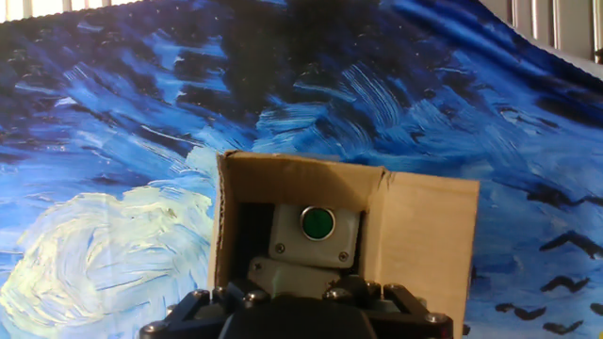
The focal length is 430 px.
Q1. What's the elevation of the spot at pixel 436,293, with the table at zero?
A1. Relative to the table, the height of the spot at pixel 436,293 is 14.6cm.

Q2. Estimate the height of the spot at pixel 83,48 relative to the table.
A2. The spot at pixel 83,48 is 0.0cm above the table.

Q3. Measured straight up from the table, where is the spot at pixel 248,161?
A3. Relative to the table, the height of the spot at pixel 248,161 is 11.6cm.

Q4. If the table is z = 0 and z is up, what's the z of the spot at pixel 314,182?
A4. Measured up from the table, the spot at pixel 314,182 is at 10.2cm.

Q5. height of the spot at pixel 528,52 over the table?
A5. The spot at pixel 528,52 is 1.8cm above the table.

